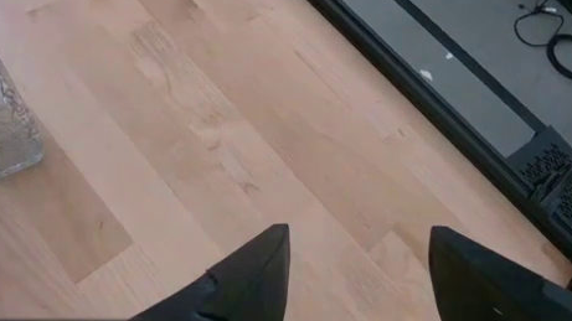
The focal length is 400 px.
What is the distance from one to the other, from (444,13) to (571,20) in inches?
29.04

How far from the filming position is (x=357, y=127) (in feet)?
1.306

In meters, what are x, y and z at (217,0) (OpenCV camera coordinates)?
(-0.072, -0.172, 0.445)

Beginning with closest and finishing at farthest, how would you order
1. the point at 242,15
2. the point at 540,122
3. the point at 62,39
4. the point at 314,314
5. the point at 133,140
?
the point at 314,314
the point at 133,140
the point at 62,39
the point at 242,15
the point at 540,122

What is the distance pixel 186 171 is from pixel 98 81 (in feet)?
0.393

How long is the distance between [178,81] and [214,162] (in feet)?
0.304

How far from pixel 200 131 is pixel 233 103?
44 millimetres

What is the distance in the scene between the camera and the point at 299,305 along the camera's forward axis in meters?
0.315

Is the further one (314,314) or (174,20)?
(174,20)

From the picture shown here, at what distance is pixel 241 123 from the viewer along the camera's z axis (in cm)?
38.1

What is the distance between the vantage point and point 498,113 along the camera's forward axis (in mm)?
1591

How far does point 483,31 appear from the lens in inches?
70.51

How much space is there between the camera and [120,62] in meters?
0.392

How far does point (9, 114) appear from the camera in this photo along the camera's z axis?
27.2 centimetres

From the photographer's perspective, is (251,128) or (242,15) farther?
(242,15)

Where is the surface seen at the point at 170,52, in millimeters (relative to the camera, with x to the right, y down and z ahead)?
(-111, -105, 406)

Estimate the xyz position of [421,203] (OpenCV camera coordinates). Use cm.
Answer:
(12.8, 4.1, 36.9)

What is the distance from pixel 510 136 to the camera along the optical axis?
155.0cm

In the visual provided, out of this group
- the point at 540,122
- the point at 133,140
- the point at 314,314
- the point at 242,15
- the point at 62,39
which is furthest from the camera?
the point at 540,122

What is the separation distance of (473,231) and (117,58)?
37.3 cm

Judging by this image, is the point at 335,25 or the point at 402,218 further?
the point at 335,25

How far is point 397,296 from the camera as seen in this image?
1.074 feet

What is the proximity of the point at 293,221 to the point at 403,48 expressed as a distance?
149.3cm
